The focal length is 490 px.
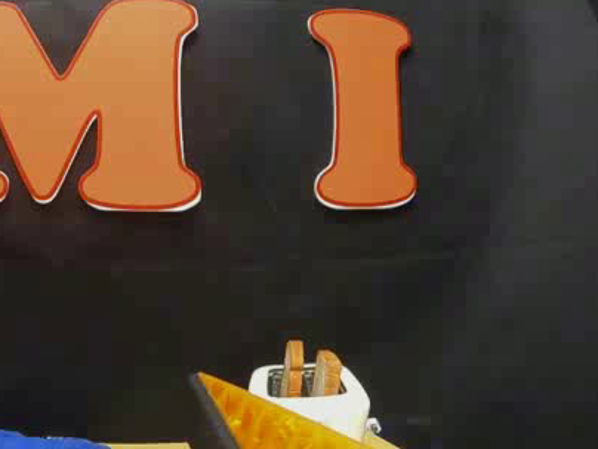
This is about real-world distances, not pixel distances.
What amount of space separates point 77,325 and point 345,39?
524mm

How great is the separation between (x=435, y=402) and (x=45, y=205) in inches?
24.65

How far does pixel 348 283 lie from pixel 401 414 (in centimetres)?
24.6

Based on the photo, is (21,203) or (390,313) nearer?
(21,203)

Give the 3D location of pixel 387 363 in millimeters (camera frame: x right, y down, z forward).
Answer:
(135, 205, 619)

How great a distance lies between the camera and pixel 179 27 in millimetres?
528

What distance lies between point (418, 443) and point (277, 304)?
0.36 meters

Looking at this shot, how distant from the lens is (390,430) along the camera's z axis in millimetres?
629

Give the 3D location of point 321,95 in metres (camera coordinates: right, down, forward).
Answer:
(0.036, -0.174, 0.577)

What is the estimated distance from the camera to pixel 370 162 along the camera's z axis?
1.929 ft

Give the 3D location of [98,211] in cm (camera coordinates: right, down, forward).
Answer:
(-22.5, -1.6, 50.0)

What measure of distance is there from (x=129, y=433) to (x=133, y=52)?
54.9cm

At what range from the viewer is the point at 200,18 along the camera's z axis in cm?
53.8

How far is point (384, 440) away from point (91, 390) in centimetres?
41.5

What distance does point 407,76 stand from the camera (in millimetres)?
610

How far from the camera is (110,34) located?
0.50 metres

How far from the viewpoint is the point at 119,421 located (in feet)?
1.75

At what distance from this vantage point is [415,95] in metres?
0.61

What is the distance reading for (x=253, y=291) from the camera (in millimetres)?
559

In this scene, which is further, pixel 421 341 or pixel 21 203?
pixel 421 341
